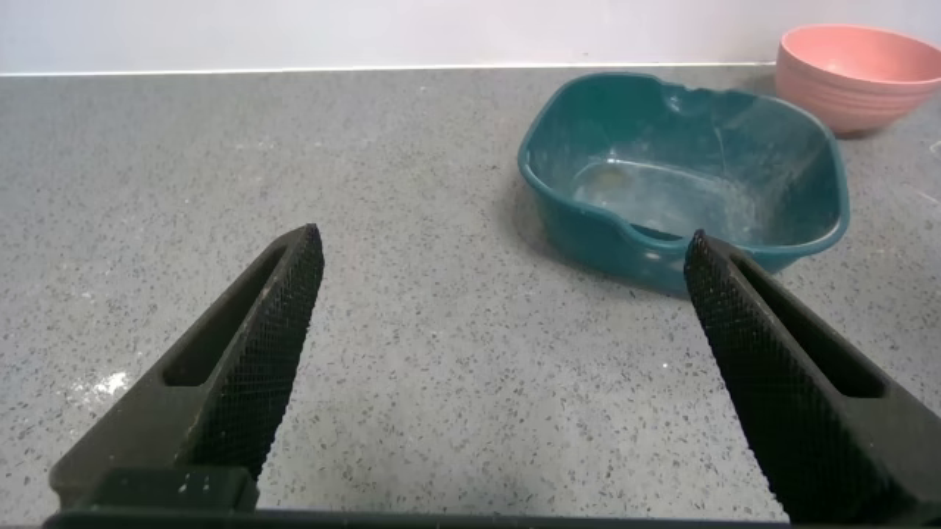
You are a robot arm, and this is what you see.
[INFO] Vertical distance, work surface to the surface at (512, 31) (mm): 37
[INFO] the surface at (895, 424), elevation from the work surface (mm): 191
